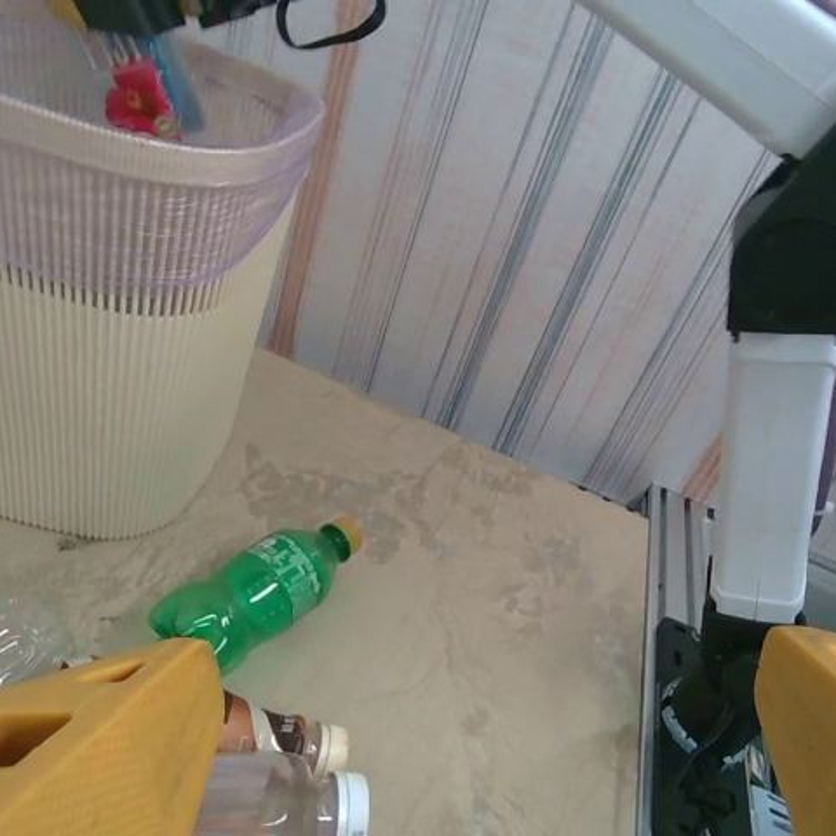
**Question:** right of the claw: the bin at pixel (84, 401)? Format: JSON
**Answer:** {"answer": false}

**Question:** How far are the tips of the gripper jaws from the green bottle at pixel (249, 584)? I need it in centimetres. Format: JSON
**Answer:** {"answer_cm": 37.6}

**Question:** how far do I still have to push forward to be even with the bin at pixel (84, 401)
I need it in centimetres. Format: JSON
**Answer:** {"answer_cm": 29.4}

